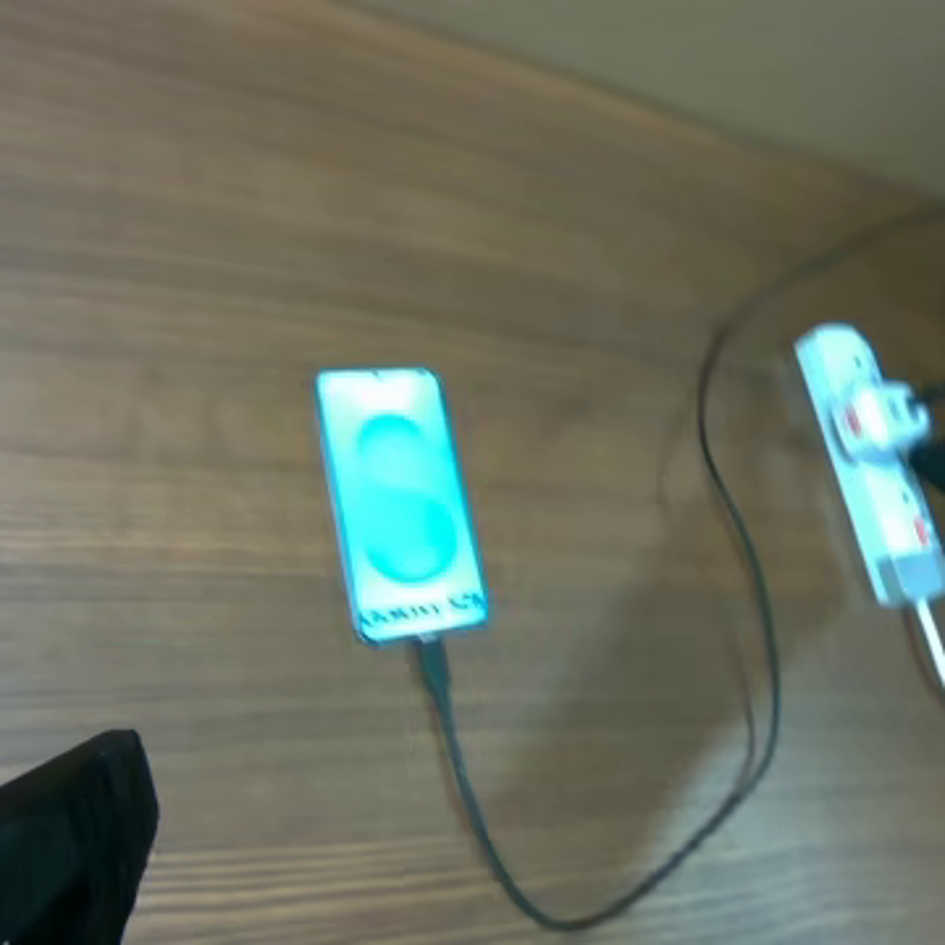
**how far do I still have to push forward to be even with the phone at x=389, y=444
Use millimetres. No need to be exact.**
About 343 millimeters.

**lateral offset of the phone at x=389, y=444 from the gripper fingers (millimetres)? No need to be exact.**
Left 98 millimeters.

